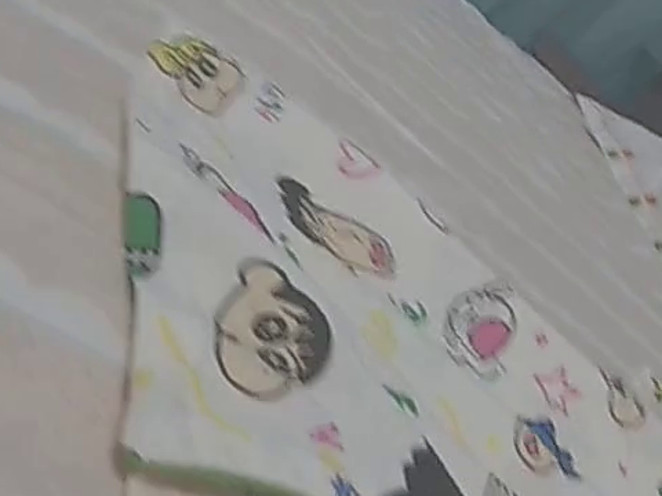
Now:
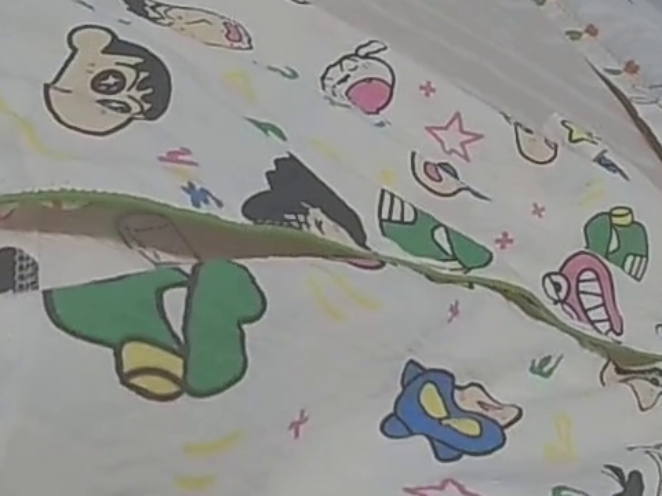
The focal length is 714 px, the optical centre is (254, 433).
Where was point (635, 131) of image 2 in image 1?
out of view
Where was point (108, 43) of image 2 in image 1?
[277, 285]
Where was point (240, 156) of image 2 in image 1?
[381, 439]
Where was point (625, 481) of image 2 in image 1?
out of view
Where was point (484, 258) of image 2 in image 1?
out of view
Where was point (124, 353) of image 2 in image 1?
out of view
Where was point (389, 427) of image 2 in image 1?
out of view
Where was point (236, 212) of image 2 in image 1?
out of view
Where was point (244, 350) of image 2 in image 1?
out of view
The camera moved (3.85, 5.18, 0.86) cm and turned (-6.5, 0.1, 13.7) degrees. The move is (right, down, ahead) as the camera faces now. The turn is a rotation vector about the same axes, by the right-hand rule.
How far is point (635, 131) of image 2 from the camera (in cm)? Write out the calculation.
In image 1: out of view, so can't triangulate
Depth by eye ~ 64.6 cm
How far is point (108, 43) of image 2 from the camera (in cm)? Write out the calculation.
In image 1: (277, 285)
Lens distortion: too large to triangulate
Depth by eye ~ 21.1 cm
